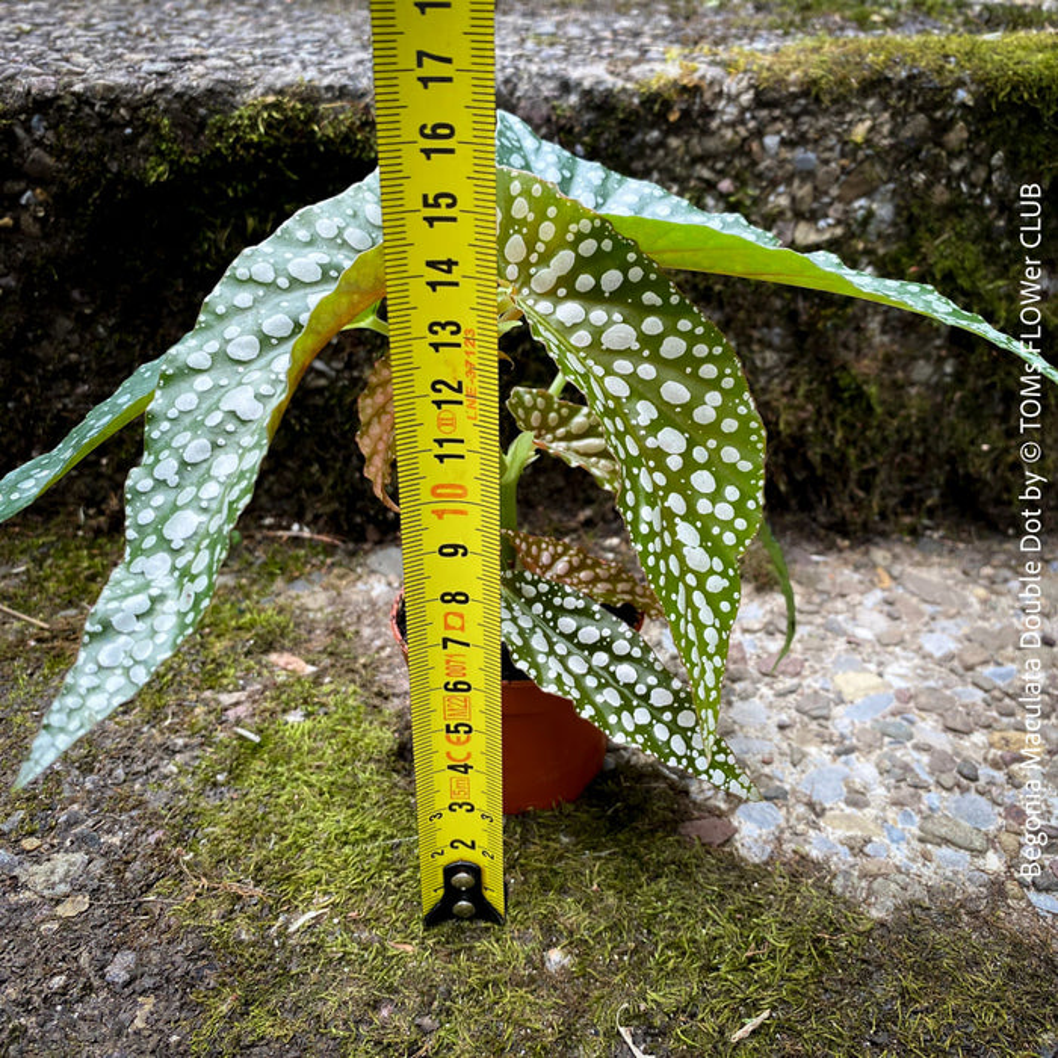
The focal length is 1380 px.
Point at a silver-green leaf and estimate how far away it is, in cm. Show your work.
Pixel: (212, 445)
Opposite edges: (26, 780), (371, 177)
Size in the image = √((371 - 26)² + (780 - 177)²) = 695 px
Actual size ≈ 12.7 cm
Distance from the camera = focal length · actual size / size in the image = 1380 · 12.7 / 695 = 25.2 cm
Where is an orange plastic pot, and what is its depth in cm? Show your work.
Pixel: (540, 744)
Opposite edges: (401, 599), (582, 791)
Size in the image = √((582 - 401)² + (791 - 599)²) = 264 px
Actual size ≈ 6.0 cm
Distance from the camera = focal length · actual size / size in the image = 1380 · 6.0 / 264 = 31.4 cm
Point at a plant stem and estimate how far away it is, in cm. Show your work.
Pixel: (511, 487)
Opposite edges: (504, 567), (523, 431)
Size in the image = √((523 - 504)² + (567 - 431)²) = 137 px
Actual size ≈ 3.1 cm
Distance from the camera = focal length · actual size / size in the image = 1380 · 3.1 / 137 = 31.2 cm
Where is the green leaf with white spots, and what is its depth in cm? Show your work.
Pixel: (647, 407)
Opposite edges: (529, 176), (715, 729)
Size in the image = √((715 - 529)² + (729 - 176)²) = 583 px
Actual size ≈ 10.9 cm
Distance from the camera = focal length · actual size / size in the image = 1380 · 10.9 / 583 = 25.8 cm
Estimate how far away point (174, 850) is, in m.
0.308
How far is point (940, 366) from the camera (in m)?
0.420
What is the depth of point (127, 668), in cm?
23.6
